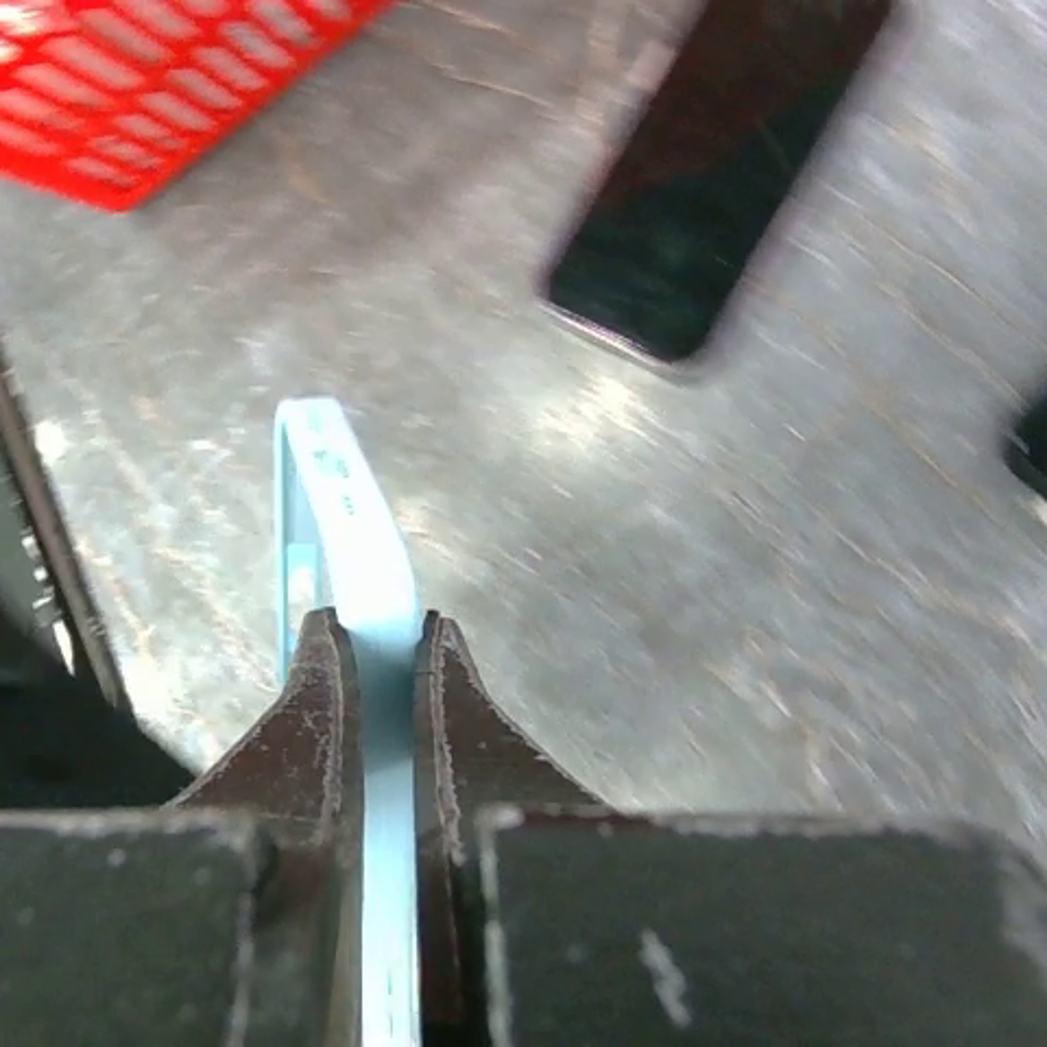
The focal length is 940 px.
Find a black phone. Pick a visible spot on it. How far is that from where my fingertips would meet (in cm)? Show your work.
Where the fingertips would meet: at (393, 637), depth ≈ 14.9 cm
Black phone: at (644, 278), depth ≈ 34.1 cm
Ahead = object depth - fingertip depth = 34.1 - 14.9 = 19.2 cm
Right of the fingertips ≈ 8.8 cm
Down from the fingertips ≈ -10.7 cm
Straight-line distance = sqrt(ahead^2 + right^2 + down^2) = sqrt(19.2^2 + 8.8^2 + (-10.7)^2) = 23.7 cm
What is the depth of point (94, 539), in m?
0.444
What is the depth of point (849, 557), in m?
0.316
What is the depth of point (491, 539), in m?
0.366
